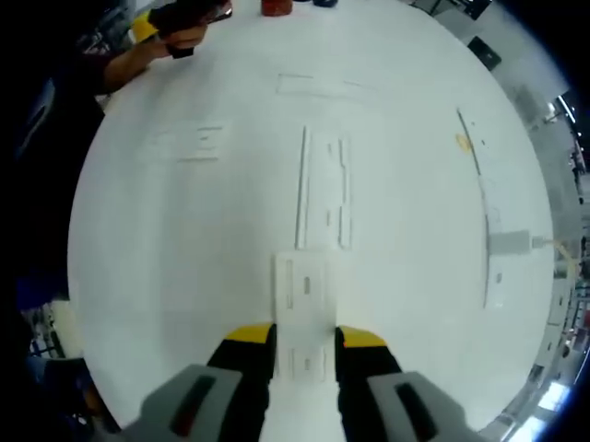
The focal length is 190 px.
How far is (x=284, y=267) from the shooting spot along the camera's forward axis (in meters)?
0.134

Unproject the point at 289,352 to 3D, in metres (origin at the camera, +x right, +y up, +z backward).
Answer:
(-0.010, -0.086, -0.123)

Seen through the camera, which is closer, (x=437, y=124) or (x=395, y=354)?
(x=395, y=354)

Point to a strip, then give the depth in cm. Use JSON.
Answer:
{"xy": [317, 84], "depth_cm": 15.7}

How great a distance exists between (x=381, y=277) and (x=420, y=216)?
6.6 cm

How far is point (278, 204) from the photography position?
0.458 feet

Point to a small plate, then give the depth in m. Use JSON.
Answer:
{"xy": [195, 143], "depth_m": 0.141}

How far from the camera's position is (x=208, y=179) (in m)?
0.138

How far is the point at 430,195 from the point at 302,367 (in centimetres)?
18.5

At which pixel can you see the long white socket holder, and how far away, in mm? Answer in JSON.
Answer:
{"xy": [323, 189], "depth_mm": 143}

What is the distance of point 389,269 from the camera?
14.0cm

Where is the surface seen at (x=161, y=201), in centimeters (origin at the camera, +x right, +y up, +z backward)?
(-12.2, 2.9, -13.3)

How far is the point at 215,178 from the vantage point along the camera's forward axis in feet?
0.455

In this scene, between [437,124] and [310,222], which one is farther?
[437,124]

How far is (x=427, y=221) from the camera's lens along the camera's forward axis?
0.483ft

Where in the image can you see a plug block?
(512, 244)

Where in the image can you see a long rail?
(492, 196)

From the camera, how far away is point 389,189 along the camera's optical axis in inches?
5.80

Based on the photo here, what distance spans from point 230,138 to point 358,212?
12.4cm

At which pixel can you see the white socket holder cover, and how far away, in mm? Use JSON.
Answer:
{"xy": [303, 287], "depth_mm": 133}

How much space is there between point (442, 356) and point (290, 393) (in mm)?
160

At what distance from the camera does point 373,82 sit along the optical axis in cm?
16.4

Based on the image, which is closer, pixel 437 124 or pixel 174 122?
pixel 174 122
